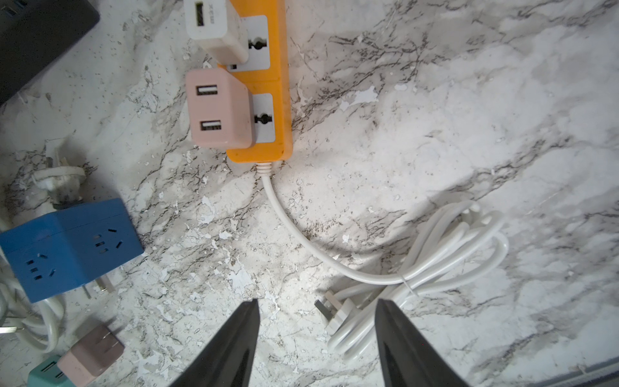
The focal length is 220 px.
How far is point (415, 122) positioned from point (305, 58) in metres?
0.108

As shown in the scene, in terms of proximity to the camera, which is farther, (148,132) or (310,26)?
(148,132)

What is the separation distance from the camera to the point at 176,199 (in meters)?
0.217

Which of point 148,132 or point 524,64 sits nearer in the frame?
point 524,64

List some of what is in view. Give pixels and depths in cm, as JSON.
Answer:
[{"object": "white charger plug", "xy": [214, 30], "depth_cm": 12.7}, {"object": "orange power strip", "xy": [281, 84], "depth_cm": 16.3}, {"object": "pink charger plug", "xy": [217, 107], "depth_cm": 12.5}]

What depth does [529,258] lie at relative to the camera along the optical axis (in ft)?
0.647

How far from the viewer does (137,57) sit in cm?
19.8

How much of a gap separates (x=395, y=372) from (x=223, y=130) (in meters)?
0.135

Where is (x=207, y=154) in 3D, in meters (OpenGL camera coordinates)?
(-0.099, 0.033, -0.207)

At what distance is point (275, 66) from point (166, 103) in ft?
0.388

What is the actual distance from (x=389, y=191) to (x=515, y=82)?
0.128 m

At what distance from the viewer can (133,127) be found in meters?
0.209

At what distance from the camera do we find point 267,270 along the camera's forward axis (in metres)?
0.221

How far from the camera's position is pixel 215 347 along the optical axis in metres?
0.069

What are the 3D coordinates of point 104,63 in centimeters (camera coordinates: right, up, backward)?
(-19.3, 11.2, -20.1)

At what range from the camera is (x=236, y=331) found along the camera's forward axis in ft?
0.253

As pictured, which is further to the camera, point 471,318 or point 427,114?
point 471,318

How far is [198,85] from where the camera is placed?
4.85 inches
